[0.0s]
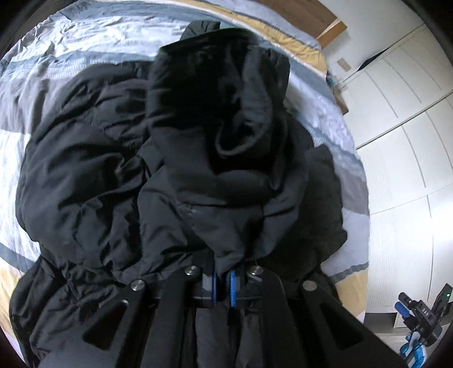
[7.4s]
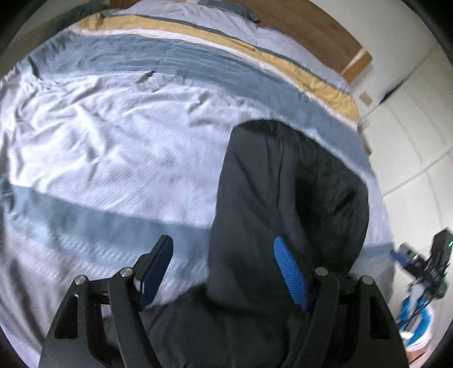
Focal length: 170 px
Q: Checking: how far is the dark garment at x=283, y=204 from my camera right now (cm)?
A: about 16.5 cm
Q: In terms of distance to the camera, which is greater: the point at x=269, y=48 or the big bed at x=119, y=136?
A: the point at x=269, y=48
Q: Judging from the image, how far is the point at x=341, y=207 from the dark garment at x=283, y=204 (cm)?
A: about 11.4 cm
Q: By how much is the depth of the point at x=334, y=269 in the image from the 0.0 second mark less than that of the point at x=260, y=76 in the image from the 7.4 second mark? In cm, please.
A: 17.2 cm
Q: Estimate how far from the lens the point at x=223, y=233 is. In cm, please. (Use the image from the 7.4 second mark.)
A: about 17.2 cm
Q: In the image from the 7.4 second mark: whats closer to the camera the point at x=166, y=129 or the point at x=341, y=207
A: the point at x=341, y=207
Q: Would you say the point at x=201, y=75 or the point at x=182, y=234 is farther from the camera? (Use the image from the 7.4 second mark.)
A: the point at x=201, y=75
